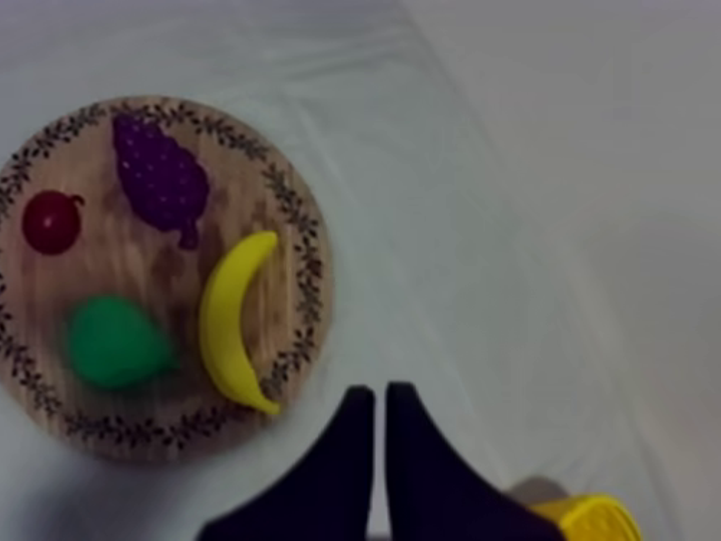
(1) Distance of the spot at <279, 258> from the lens? [centimetres] Leave out the unit.
Solution: 46.6
(2) Depth reading at the spot at <636, 371>? [centimetres] Leave out the unit.
Solution: 56.1
(3) quick check: the spot at <110, 158> or the spot at <72, 472> closer to cam?
Solution: spot at <72, 472>
(4) How far is it from the spot at <279, 258> over to the spot at <353, 367>? [centimetres] Leave out the unit.
Solution: 11.1
(5) Could you work out the distance between the spot at <639, 297> and the spot at <110, 158>? [centimetres] Leave out the unit.
Solution: 52.8
(6) Estimate the camera's range to the spot at <639, 297>. [centimetres] Leave out the unit.
Solution: 53.5
(7) Say whether the spot at <288, 48> is located less than 80 cm from the camera that shot this. Write 1 for yes and 0 for no.
Solution: 1
(8) please estimate depth for the spot at <353, 367>
[centimetres] Leave out the unit.
Solution: 46.9
